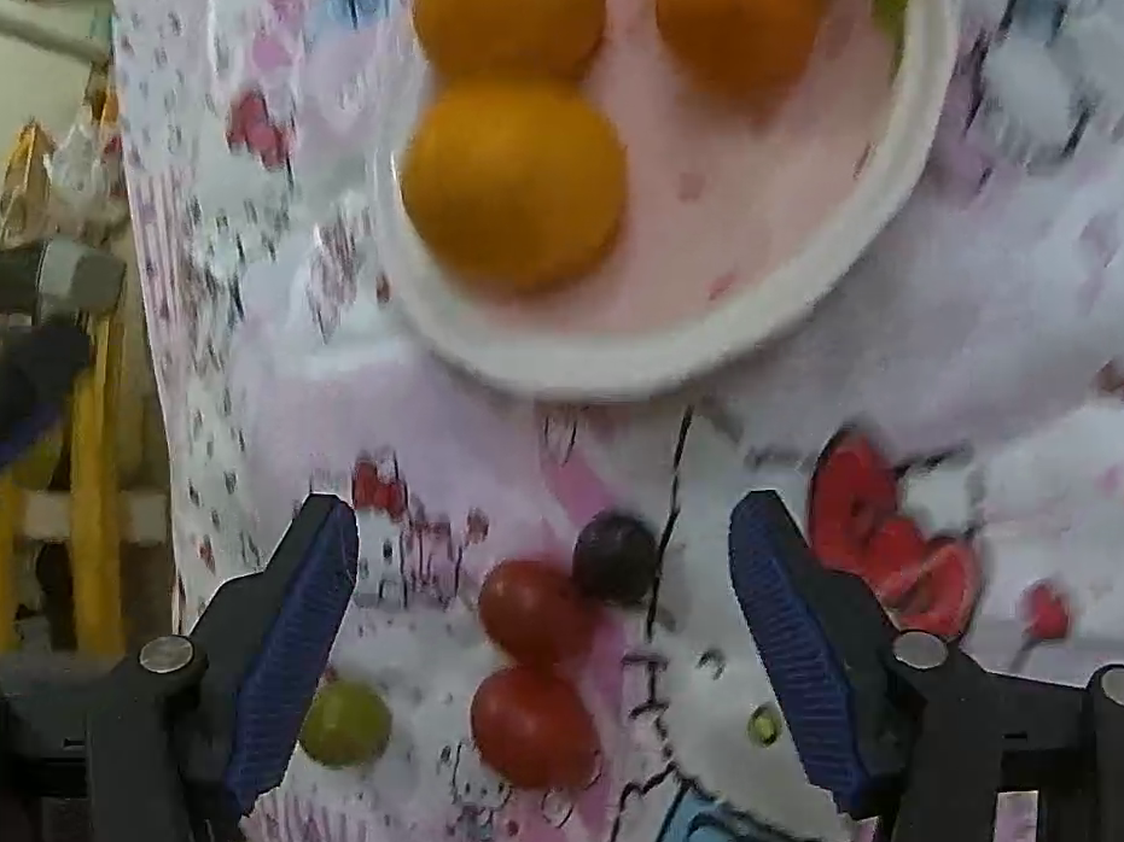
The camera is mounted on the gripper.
Q: If detections are sorted by top-left-origin y in descending order, which comes first, the green grape @ (x=344, y=723) or the dark grape @ (x=616, y=560)?
A: the green grape
Q: If the robot grabbed the green grape @ (x=344, y=723) when it meant to grab the dark grape @ (x=616, y=560), did it err to the left or right?
A: left
Q: To push the green grape @ (x=344, y=723) away from the dark grape @ (x=616, y=560), which side of the green grape @ (x=344, y=723) does my hand go on, right or left, from the camera's view?
A: right
Q: With columns numbered from the right edge, is the column shift that would bring the wooden rack @ (x=91, y=469) to the centre negative or positive?
A: negative
